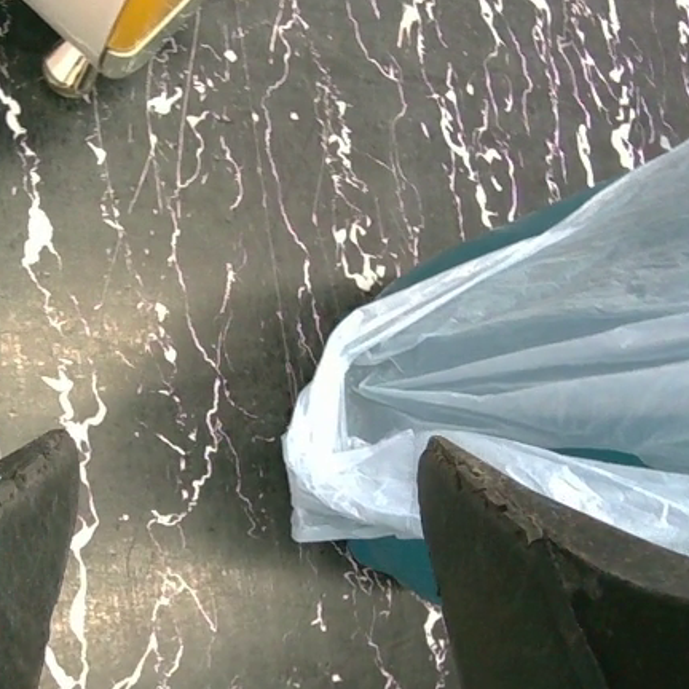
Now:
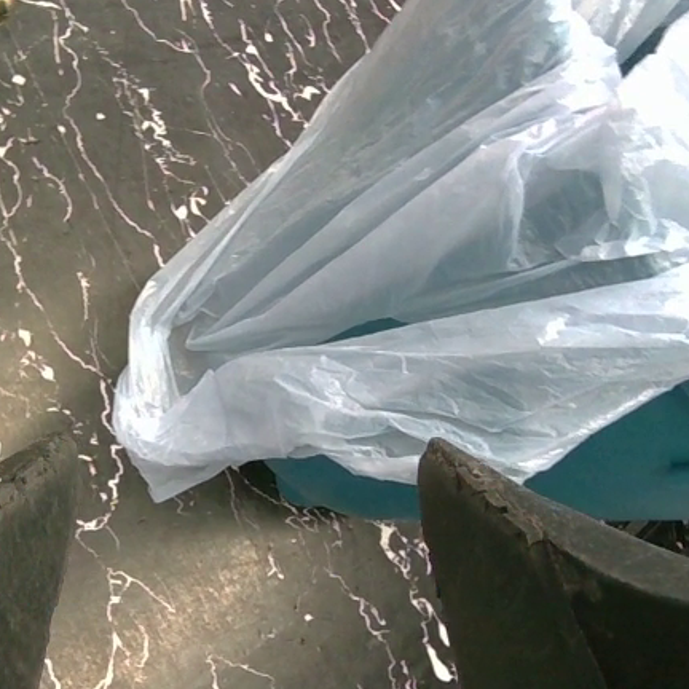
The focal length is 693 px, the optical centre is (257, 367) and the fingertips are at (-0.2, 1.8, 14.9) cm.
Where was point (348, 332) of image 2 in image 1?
[580, 451]
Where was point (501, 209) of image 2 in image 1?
out of view
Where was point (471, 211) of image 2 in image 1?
out of view
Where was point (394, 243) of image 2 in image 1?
[688, 387]
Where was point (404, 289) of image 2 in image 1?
[670, 434]
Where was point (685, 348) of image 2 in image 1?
out of view
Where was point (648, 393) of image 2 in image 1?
out of view
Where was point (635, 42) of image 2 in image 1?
out of view
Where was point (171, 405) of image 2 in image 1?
[344, 448]
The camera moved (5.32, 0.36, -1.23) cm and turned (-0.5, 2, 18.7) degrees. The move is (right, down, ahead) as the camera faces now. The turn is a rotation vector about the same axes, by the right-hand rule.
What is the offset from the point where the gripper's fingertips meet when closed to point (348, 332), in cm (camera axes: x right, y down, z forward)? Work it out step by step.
Match in image 1: (580, 451)
Lens distortion: small
Without the rotation = (580, 451) rotated by (0.5, -2, -18.7) degrees = (560, 341)
Disparity in x = 560 − 348 = 212 px
Pixels from centre = 560 − 257 = 303 px
Depth = (focal length × move right − pixels from centre × move ahead) ÷ disparity = (693 × 5.32 − 303 × (-1.23)) ÷ 212 = (3686.76 − (-372.69)) ÷ 212 = 4059.45 ÷ 212 = 19.1 cm
Right of the camera = (x − centre x) × depth ÷ focal length = (348 − 257) × 19.1 ÷ 693 = 2.5 cm
Down from the camera = (y − centre y) × depth ÷ focal length = (332 − 367) × 19.1 ÷ 693 = -1.0 cm
Offset = (right, down, depth) − fingertips = (2.5, -1.0, 19.1) − (-0.2, 1.8, 14.9) = (2.7, -2.8, 4.2) cm
Between the fingers? no
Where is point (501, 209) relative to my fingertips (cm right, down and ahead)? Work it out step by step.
Match in image 1: out of view, so can't triangulate
Depth by eye ≈ 14.7 cm
Right of the camera = (x − centre x) × depth ÷ focal length = (501 − 257) × 14.7 ÷ 693 = 5.2 cm
Down from the camera = (y − centre y) × depth ÷ focal length = (209 − 367) × 14.7 ÷ 693 = -3.4 cm
Offset = (right, down, depth) − fingertips = (5.2, -3.4, 14.7) − (-0.2, 1.8, 14.9) = (5.4, -5.2, -0.2) cm
Between the fingers? no
